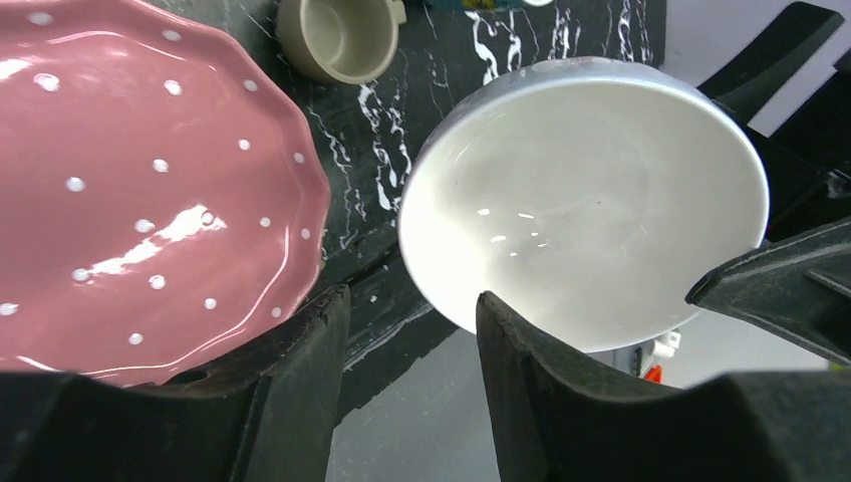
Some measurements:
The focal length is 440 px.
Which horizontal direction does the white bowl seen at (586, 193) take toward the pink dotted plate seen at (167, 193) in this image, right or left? left
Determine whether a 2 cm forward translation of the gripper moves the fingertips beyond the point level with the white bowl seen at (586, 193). no
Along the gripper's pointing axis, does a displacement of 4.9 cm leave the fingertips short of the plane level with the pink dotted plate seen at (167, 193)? yes
